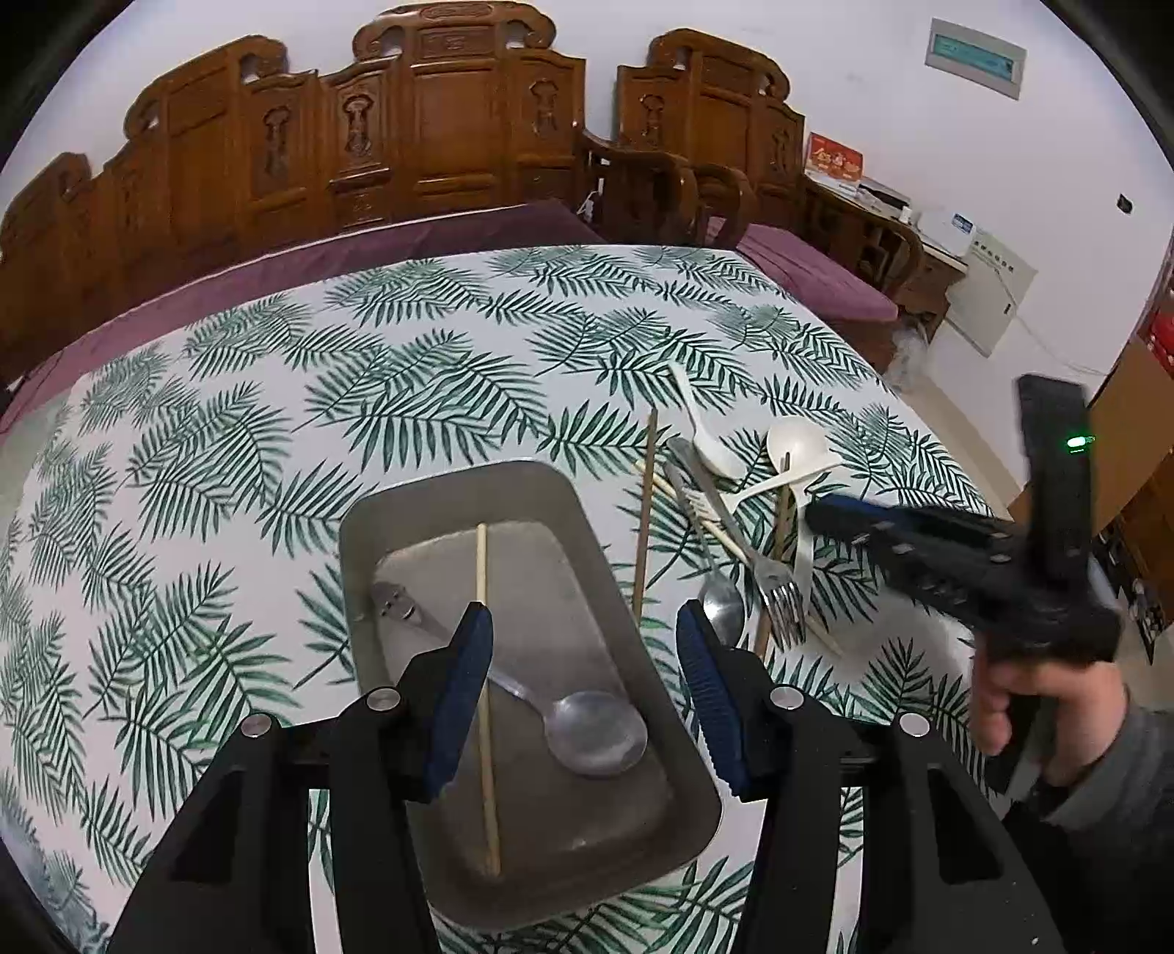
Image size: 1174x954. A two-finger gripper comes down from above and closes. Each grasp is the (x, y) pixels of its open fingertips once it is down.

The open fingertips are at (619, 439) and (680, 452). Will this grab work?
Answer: Yes

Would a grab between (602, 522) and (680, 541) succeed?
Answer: No

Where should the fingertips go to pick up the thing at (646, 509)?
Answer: [[613, 459], [682, 474]]

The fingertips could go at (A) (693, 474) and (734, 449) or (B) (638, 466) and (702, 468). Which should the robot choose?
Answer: A

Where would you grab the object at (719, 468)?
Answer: [[674, 459], [756, 472]]

